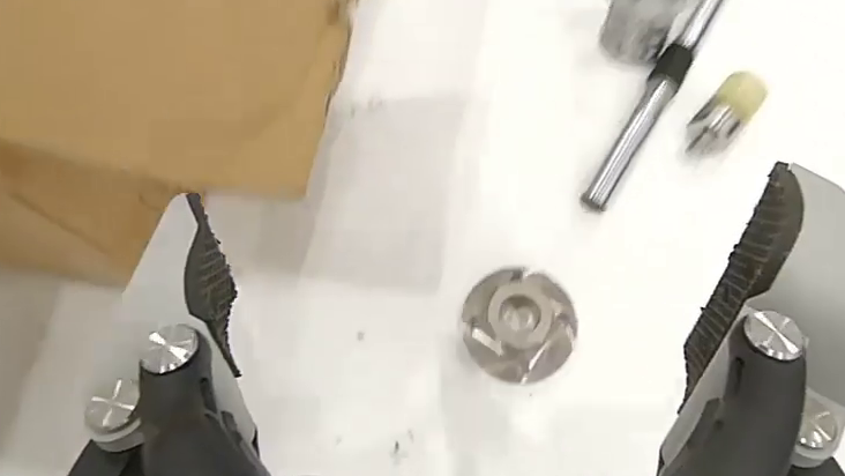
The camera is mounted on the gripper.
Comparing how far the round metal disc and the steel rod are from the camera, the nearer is the round metal disc.
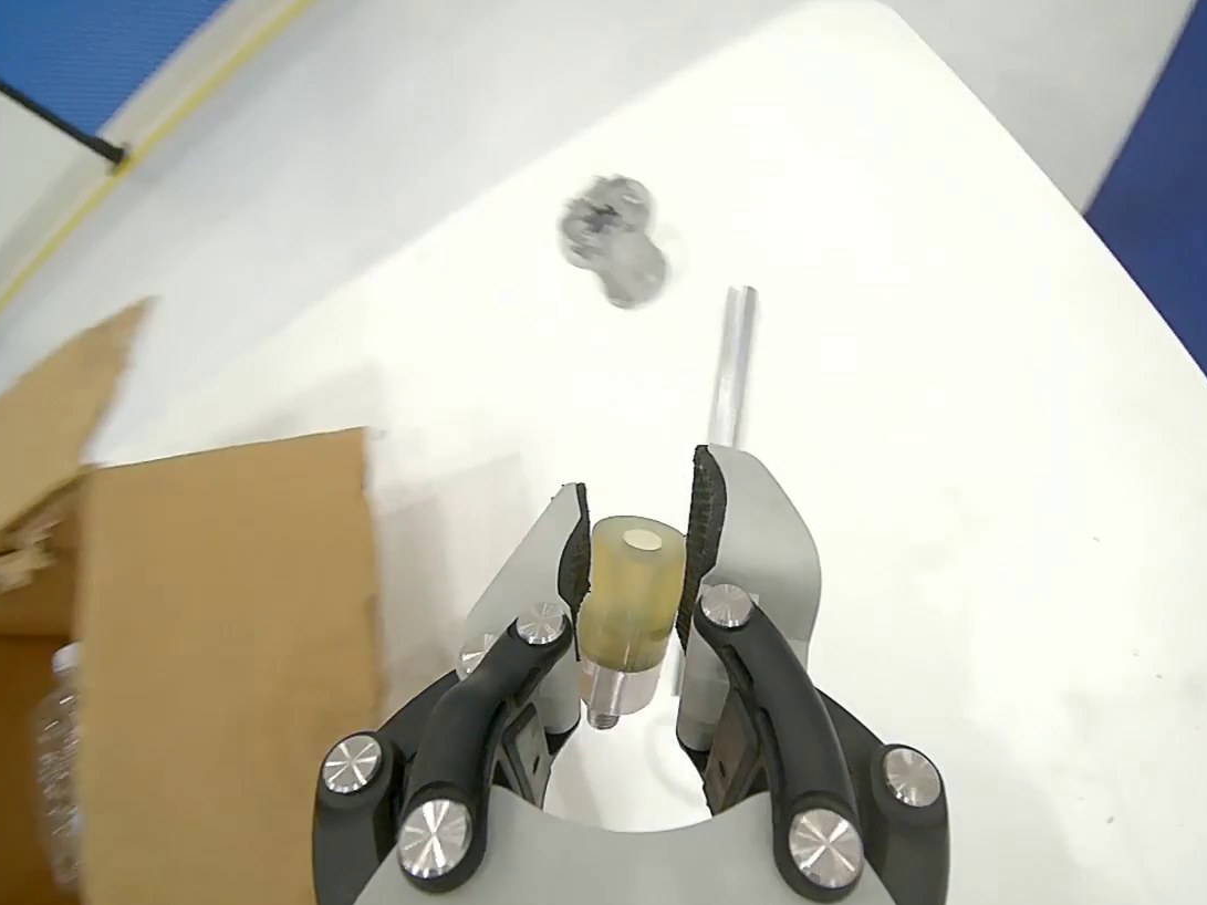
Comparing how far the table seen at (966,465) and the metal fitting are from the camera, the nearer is the table.
